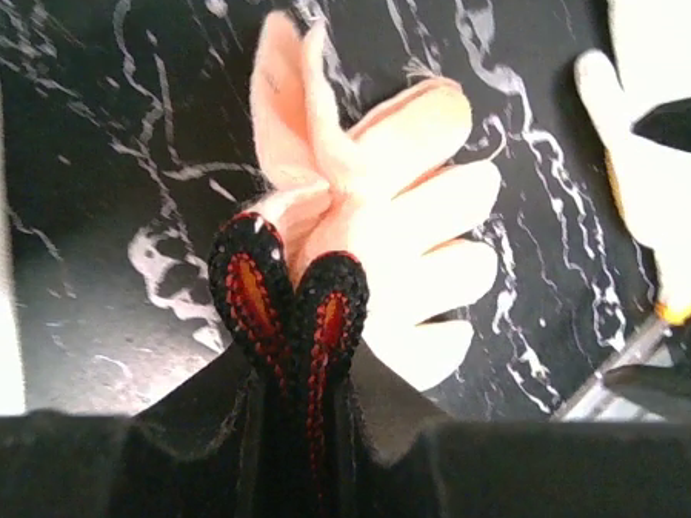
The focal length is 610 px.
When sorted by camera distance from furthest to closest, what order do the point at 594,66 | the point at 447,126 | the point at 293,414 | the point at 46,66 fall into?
1. the point at 594,66
2. the point at 447,126
3. the point at 46,66
4. the point at 293,414

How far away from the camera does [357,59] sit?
0.24 m

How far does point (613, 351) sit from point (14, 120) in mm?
320

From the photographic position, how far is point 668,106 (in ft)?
0.53

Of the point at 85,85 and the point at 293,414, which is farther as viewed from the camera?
the point at 85,85

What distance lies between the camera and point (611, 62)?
0.32 metres

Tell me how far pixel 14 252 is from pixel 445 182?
0.16 metres

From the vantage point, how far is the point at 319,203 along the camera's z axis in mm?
172

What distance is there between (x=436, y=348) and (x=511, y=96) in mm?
123

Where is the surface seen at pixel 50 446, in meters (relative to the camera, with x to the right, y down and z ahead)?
(-0.016, 0.010, 0.032)

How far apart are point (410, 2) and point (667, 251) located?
0.21m

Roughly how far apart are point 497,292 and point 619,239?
3.64 inches

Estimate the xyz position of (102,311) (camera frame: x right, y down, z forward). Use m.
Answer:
(-0.083, 0.018, 0.200)

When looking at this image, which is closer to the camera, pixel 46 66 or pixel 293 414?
pixel 293 414

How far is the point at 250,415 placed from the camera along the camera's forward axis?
81 millimetres

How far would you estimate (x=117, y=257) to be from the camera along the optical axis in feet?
0.66

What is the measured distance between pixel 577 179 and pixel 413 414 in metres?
0.27

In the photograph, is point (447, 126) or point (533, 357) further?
point (533, 357)

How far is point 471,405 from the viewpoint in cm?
29.8

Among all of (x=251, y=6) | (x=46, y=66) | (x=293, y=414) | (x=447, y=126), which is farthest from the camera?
(x=447, y=126)

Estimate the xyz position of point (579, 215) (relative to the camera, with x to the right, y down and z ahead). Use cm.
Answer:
(12.1, -2.3, 32.0)

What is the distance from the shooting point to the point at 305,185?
0.563ft

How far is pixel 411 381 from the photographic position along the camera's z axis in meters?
0.25
